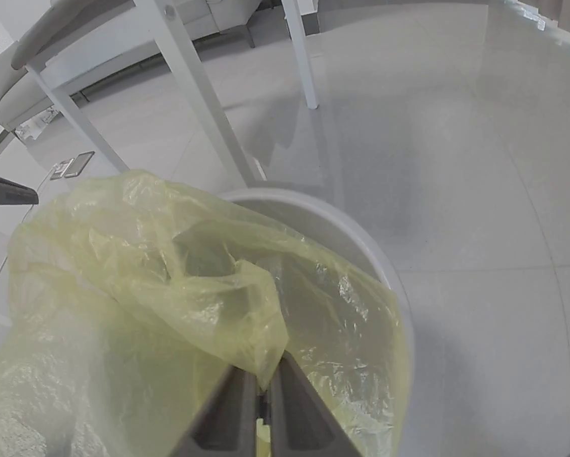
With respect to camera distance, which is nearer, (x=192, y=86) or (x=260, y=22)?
(x=192, y=86)

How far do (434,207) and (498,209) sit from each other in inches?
4.70

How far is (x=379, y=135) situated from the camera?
544 mm

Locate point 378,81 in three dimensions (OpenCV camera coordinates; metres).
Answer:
(0.271, -0.406, 0.656)

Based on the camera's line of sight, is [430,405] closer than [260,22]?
Yes

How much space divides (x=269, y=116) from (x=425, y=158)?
41.4 cm

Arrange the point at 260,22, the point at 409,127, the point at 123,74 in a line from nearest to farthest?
the point at 409,127
the point at 260,22
the point at 123,74

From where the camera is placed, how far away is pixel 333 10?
1.109 meters

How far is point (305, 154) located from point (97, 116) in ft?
4.158

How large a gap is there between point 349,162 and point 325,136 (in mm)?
102

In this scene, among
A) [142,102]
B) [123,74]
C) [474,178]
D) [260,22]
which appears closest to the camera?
[474,178]

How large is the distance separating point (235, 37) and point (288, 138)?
104.6 cm

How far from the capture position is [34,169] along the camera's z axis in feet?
3.363

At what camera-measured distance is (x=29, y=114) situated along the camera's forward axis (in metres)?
1.307

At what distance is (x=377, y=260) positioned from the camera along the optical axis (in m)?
0.152

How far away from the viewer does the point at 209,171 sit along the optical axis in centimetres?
61.1

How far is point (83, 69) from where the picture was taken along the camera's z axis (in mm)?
261

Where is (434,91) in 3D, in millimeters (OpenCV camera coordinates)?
(401, -351, 586)

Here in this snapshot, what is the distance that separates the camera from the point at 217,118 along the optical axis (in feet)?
0.972

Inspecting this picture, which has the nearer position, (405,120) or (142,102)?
(405,120)

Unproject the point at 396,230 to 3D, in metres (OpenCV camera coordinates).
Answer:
(0.186, 0.005, 0.421)

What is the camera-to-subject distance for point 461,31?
2.480 feet

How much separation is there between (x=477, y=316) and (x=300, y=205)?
1.067ft
